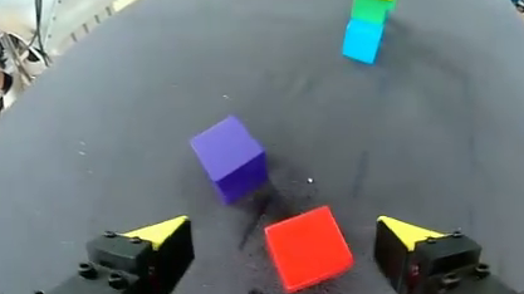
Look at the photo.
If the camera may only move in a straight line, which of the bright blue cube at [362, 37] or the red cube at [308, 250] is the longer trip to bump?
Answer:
The bright blue cube
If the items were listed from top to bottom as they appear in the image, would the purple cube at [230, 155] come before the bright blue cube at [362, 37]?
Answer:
No
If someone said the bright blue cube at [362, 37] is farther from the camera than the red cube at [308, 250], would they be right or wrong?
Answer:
Right
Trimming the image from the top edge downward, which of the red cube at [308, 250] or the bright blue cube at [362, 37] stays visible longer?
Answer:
The red cube
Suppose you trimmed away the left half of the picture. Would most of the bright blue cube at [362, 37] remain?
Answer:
Yes
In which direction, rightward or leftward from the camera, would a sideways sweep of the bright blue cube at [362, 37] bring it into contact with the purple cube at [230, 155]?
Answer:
Leftward
